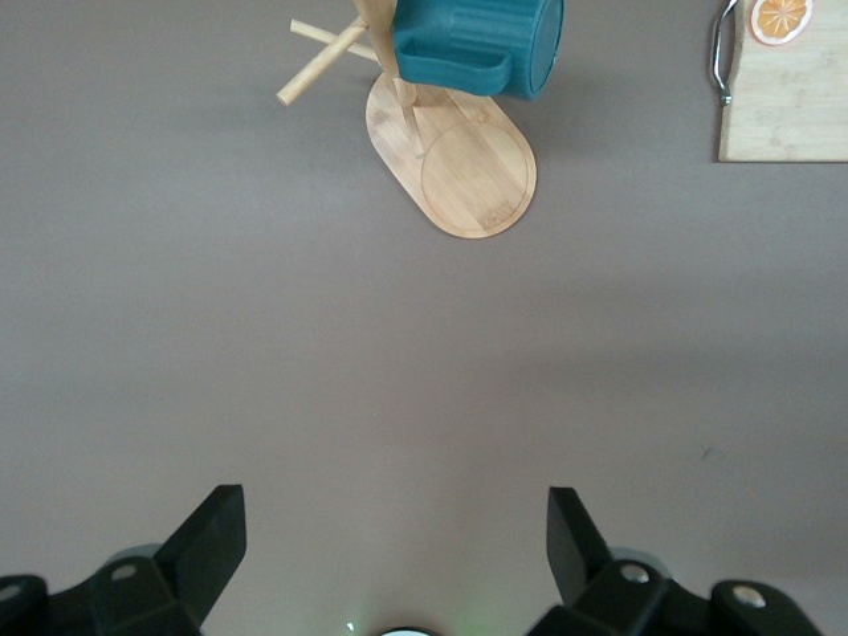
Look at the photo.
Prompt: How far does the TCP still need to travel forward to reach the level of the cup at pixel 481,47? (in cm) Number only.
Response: 18.5

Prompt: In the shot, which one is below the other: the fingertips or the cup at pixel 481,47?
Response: the fingertips

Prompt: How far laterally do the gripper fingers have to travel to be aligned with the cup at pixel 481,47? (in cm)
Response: right: 4.4

